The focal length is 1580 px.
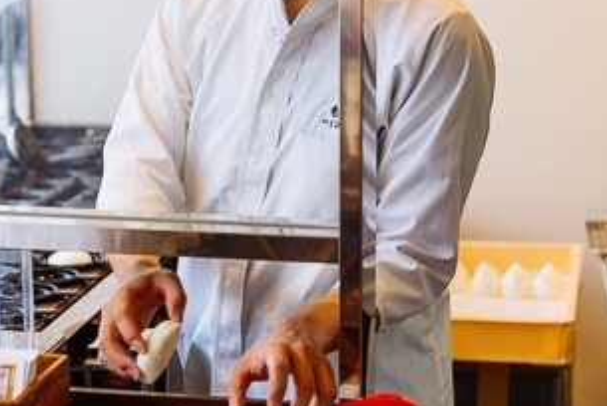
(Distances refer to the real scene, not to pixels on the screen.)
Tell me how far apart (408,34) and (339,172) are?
10.8 inches

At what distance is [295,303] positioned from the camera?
1.90 meters

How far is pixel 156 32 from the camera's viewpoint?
6.42ft

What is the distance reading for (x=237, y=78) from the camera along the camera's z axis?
1935 mm

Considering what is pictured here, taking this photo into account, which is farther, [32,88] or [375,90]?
[32,88]

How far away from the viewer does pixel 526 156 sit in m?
3.64

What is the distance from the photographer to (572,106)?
360cm

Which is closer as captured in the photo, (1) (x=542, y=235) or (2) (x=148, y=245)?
(2) (x=148, y=245)

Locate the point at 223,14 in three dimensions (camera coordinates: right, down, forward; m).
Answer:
(-0.10, -0.23, 1.93)

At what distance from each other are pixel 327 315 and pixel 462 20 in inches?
17.2

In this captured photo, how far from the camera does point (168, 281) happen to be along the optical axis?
183 centimetres

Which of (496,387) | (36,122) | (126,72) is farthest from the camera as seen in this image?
(496,387)

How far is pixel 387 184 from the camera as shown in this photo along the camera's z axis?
1.85 meters

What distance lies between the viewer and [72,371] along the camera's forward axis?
2.06 m

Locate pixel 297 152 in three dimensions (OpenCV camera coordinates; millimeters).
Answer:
(-7, -60, 1867)

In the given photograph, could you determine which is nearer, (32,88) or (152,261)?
(152,261)

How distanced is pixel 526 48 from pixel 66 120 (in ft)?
5.20

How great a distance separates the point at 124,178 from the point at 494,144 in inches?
74.5

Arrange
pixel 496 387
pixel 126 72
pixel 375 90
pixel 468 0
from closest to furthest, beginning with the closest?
1. pixel 375 90
2. pixel 126 72
3. pixel 496 387
4. pixel 468 0

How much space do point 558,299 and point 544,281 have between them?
90 mm

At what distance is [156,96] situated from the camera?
196 centimetres

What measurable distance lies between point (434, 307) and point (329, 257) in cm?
42

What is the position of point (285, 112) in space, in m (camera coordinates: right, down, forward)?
(-0.02, -0.11, 1.90)
